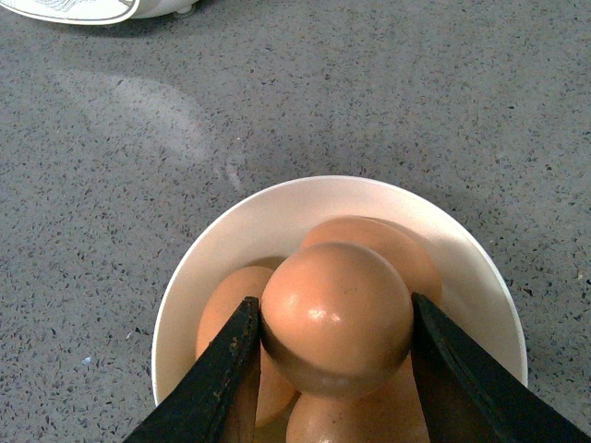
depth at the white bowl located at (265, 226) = 5.8 in.
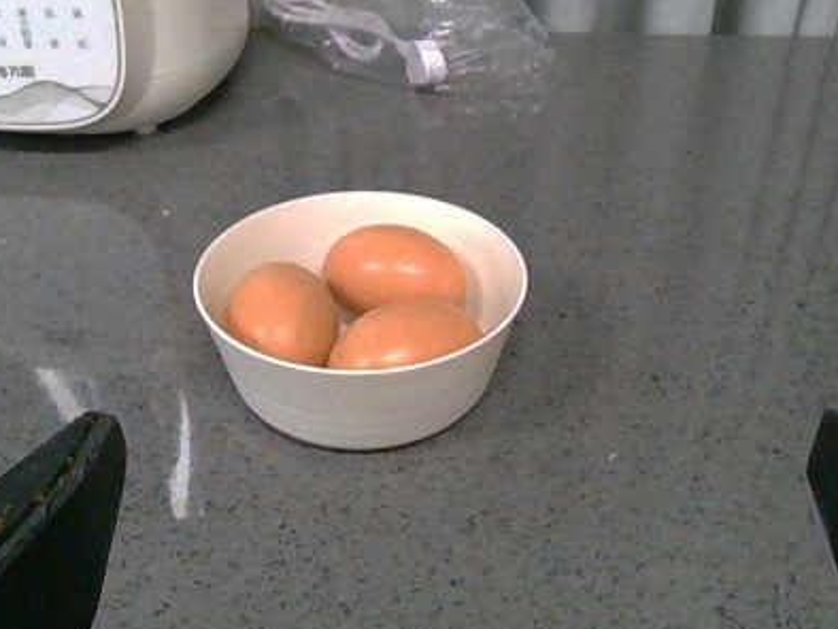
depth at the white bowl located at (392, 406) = 10.7 in.
